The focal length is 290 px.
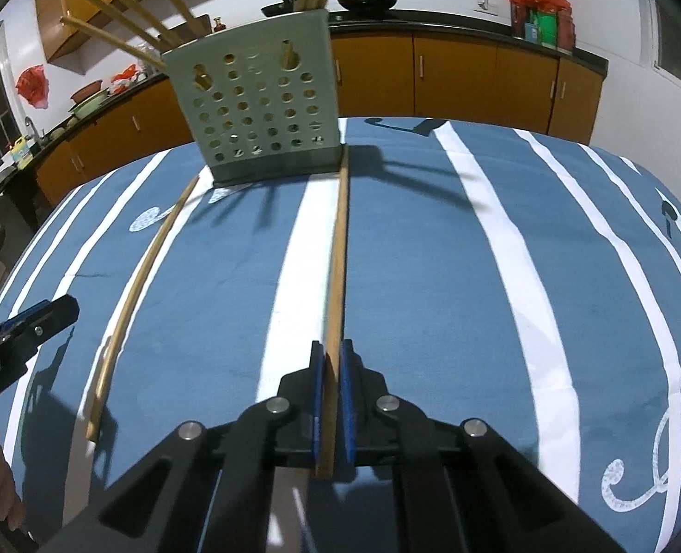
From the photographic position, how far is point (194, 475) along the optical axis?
4.6 centimetres

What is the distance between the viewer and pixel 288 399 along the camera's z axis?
8.0 centimetres

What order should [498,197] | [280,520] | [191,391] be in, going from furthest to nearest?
[498,197] → [191,391] → [280,520]

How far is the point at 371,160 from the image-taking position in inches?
9.83

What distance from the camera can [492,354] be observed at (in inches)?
4.85

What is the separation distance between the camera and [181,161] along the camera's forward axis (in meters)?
0.309

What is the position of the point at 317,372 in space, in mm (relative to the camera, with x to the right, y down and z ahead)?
(-8, 33, 94)

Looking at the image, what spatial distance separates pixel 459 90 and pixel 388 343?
143.4 cm

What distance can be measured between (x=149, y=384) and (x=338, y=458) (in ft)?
0.366

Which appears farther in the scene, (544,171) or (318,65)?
(544,171)

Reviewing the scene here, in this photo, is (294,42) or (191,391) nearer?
(191,391)

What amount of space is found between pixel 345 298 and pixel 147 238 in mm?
191

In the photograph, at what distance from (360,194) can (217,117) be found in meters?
0.136

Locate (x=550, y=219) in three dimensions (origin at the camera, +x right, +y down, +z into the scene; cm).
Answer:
(17.3, -4.8, 18.4)

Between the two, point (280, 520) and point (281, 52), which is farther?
point (281, 52)

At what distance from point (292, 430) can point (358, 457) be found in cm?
1.9

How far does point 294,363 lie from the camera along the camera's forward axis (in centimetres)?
13.1

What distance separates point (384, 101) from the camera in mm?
1171

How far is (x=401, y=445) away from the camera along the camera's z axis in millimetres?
59

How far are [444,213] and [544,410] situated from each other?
0.478 ft

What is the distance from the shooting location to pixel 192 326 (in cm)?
14.9

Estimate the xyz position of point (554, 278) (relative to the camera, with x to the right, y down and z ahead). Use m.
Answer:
(0.140, 0.001, 0.147)

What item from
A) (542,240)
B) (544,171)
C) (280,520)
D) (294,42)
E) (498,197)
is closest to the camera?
(280,520)
